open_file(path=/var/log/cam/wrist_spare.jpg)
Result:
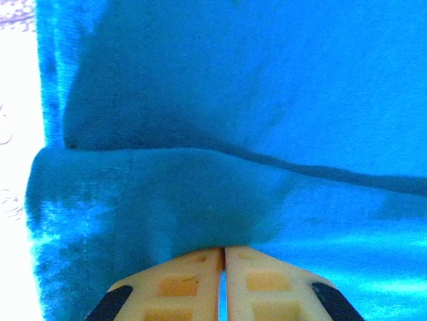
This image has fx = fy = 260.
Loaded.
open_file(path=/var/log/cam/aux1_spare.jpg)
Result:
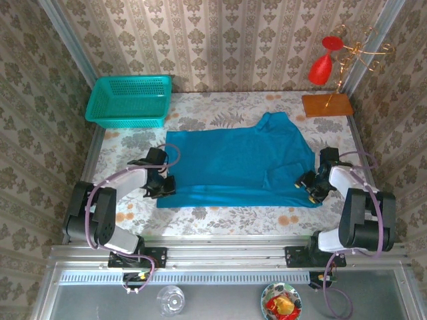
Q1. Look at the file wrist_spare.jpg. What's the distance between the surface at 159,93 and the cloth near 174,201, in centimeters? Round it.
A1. 3 cm

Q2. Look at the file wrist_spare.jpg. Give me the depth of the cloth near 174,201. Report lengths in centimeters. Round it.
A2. 8 cm

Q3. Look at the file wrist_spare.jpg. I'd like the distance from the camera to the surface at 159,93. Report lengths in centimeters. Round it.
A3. 7 cm

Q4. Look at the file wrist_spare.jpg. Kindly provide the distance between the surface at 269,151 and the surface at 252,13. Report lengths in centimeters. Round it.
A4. 4 cm

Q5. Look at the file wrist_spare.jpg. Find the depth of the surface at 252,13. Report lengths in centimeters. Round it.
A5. 6 cm

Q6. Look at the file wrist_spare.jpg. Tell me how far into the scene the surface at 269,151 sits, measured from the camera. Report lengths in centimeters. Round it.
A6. 8 cm

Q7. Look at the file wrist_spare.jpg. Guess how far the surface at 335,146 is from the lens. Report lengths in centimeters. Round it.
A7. 8 cm

